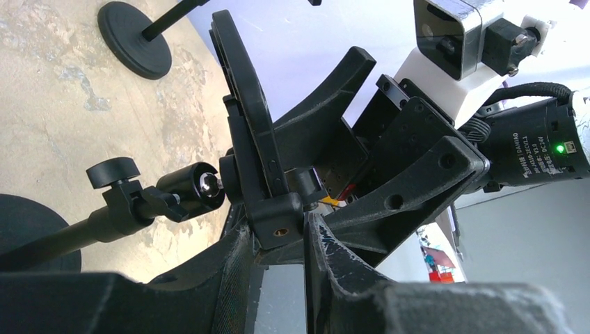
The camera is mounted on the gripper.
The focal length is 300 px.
lateral correction for the low stand near (131, 34): left 22.6 cm
fingertip advance needed to reach the low stand near (131, 34): 33.8 cm
